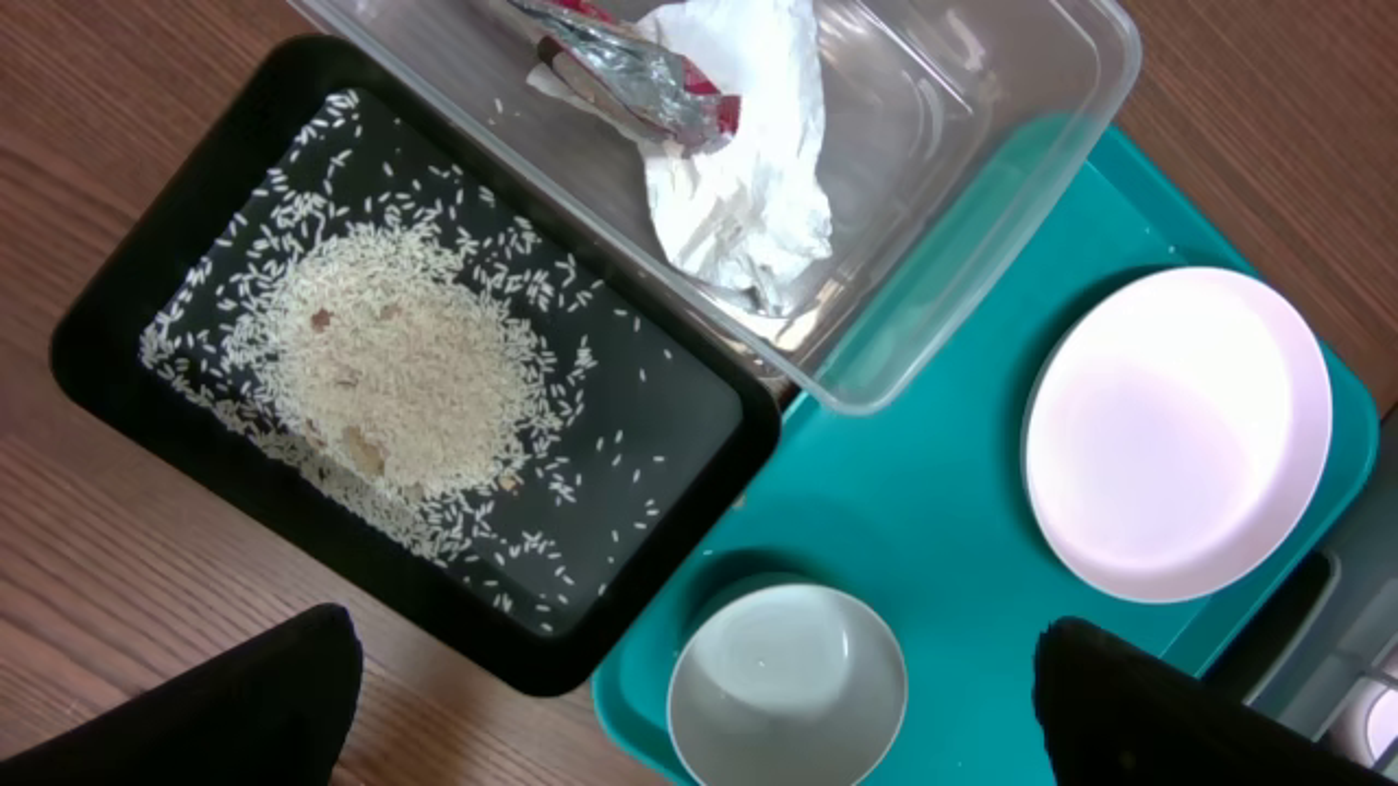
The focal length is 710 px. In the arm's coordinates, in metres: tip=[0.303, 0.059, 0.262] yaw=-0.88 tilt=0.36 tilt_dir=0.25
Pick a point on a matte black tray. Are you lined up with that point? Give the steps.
Matte black tray: at (658, 407)
Spot straight below the gripper: (614, 393)
Offset right in the picture: about 0.022 m
Offset up in the picture: about -0.008 m
Picture right, in the arm's axes = (cos(yaw), sin(yaw)) = (cos(-0.88), sin(-0.88)) = (0.637, -0.771)
Picture up, in the arm's axes = (-sin(yaw), cos(yaw)) = (0.771, 0.637)
Move = offset right * picture right + offset up * picture up = 0.022 * (0.637, -0.771) + (-0.008) * (0.771, 0.637) = (0.008, -0.022) m
Target = tip + move = (0.303, 0.059) + (0.008, -0.022) = (0.311, 0.037) m
Distance to move = sqrt(0.008^2 + (-0.022)^2) = 0.023 m
Lined up (within 0.02 m)? 0.023 >= 0.02, so no
